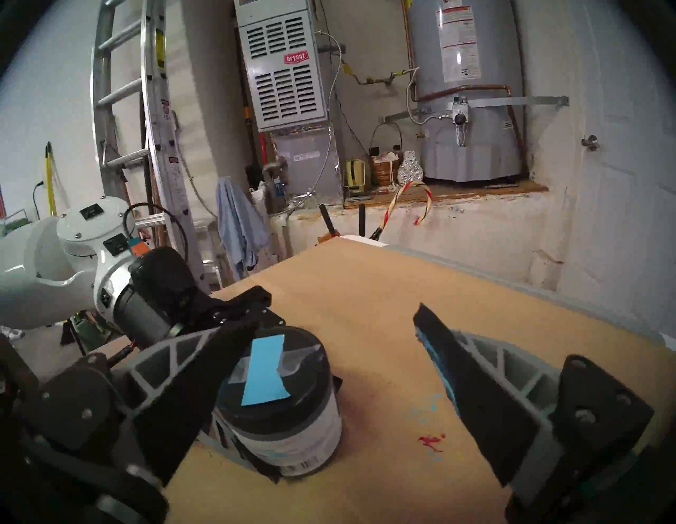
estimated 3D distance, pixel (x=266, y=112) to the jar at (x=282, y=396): 138 centimeters
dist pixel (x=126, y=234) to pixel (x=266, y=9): 137 centimeters
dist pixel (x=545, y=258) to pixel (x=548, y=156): 56 centimeters
